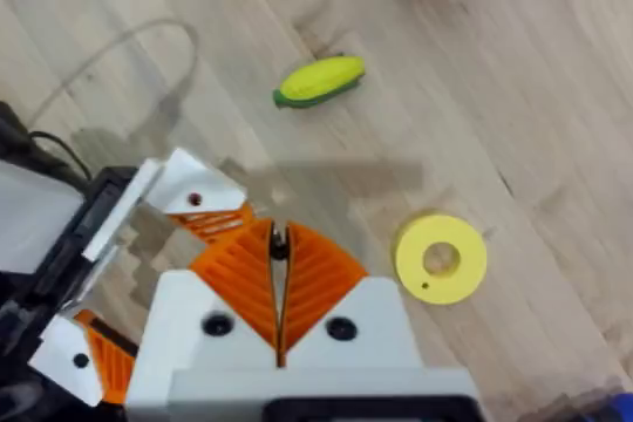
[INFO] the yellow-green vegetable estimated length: 9.1 cm
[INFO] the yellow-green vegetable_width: 3.9 cm
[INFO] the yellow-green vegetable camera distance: 39.8 cm
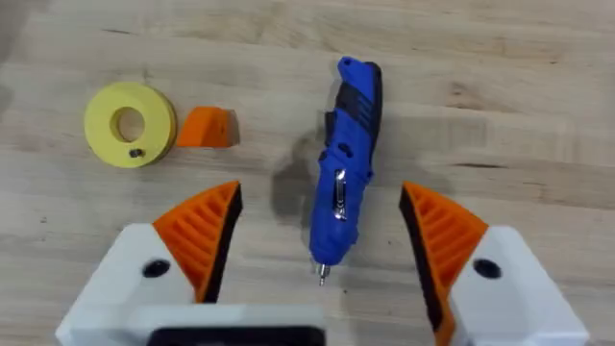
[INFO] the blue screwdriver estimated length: 20.1 cm
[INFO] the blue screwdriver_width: 5.4 cm
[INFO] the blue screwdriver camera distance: 33.3 cm
